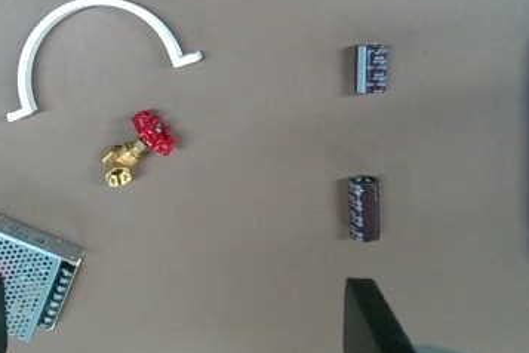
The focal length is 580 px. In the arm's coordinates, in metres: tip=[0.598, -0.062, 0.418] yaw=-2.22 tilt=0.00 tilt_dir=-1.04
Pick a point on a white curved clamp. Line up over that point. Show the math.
White curved clamp: at (25, 63)
Spot straight below the gripper: (200, 118)
Offset right in the picture ≈ -0.169 m
Offset up in the picture ≈ 0.061 m
Picture right, in the arm's axes = (cos(yaw), sin(yaw)) = (cos(-2.22), sin(-2.22)) = (-0.605, -0.797)
Picture up, in the arm's axes = (-sin(yaw), cos(yaw)) = (0.797, -0.605)
Move = offset right × picture right + offset up × picture up = -0.169 × (-0.605, -0.797) + 0.061 × (0.797, -0.605) = (0.151, 0.098) m
New position = tip + move = (0.598, -0.062) + (0.151, 0.098) = (0.749, 0.036) m
Distance to move = √(0.151² + 0.098²) = 0.180 m
Already lined up (within 0.02 m)? 0.180 ≥ 0.02, so no
